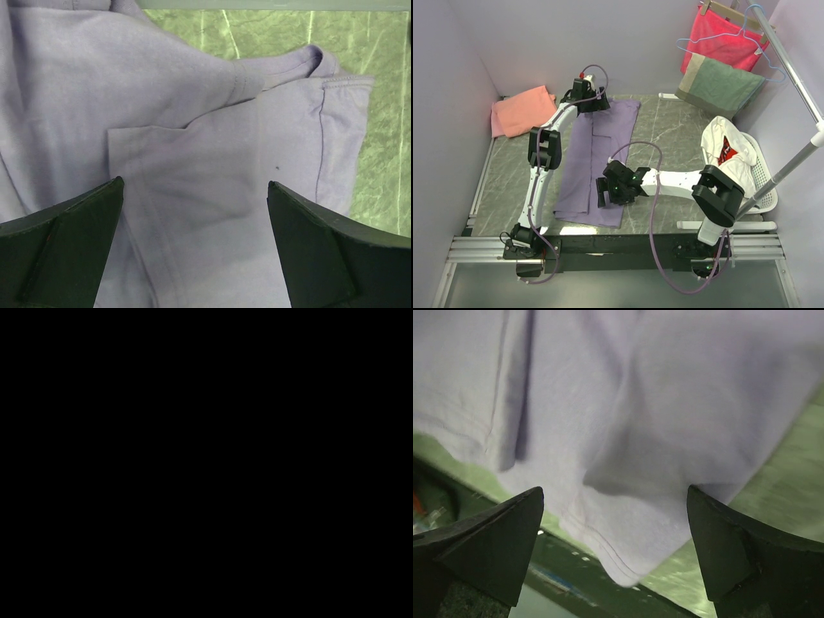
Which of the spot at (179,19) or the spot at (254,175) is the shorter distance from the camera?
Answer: the spot at (179,19)
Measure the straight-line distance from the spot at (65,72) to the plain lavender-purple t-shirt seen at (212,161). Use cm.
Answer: 10.9 centimetres
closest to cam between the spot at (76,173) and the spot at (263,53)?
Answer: the spot at (76,173)
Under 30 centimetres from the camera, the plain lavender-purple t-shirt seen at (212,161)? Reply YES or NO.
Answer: YES
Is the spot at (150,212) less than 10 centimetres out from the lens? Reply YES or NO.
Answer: NO
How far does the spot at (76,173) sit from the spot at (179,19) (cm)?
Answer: 12.4 centimetres
